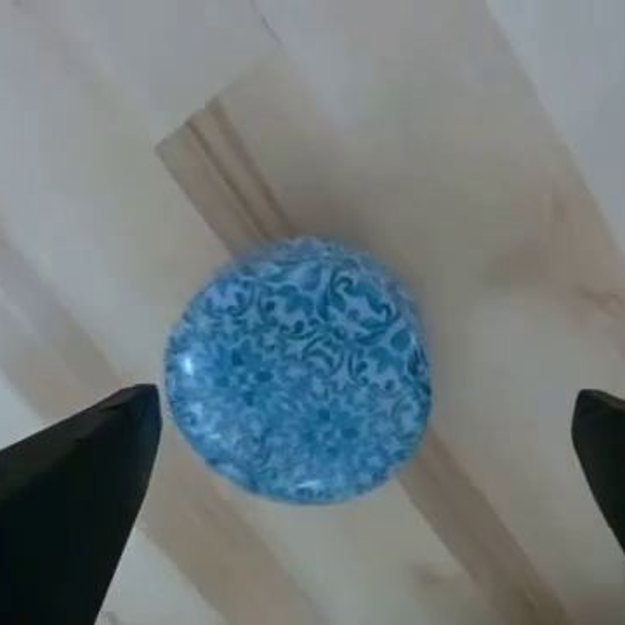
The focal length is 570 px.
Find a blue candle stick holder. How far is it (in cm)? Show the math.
Position in the image: (296, 368)
Edge pixels: (211, 282), (398, 468)
Size in the image = sqrt((398 - 211)**2 + (468 - 282)**2) = 264 px
Physical size ~ 6.0 cm
Depth = focal length * physical size / size in the image = 570 * 6.0 / 264 = 13.0 cm
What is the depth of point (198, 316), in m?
0.124
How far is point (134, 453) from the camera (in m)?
0.094
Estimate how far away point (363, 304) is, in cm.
11.9
